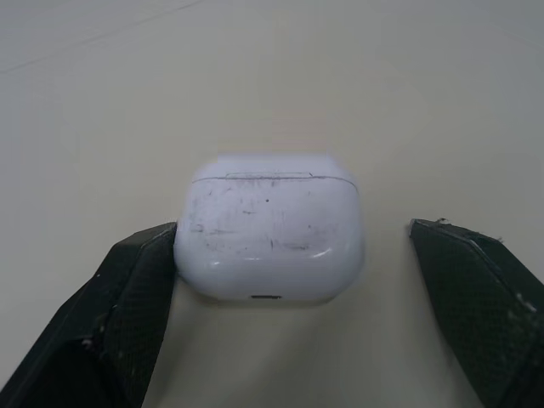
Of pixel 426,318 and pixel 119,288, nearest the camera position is pixel 119,288.
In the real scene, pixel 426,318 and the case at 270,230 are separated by 0.05 m, point to point.
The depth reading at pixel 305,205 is 0.08 m.
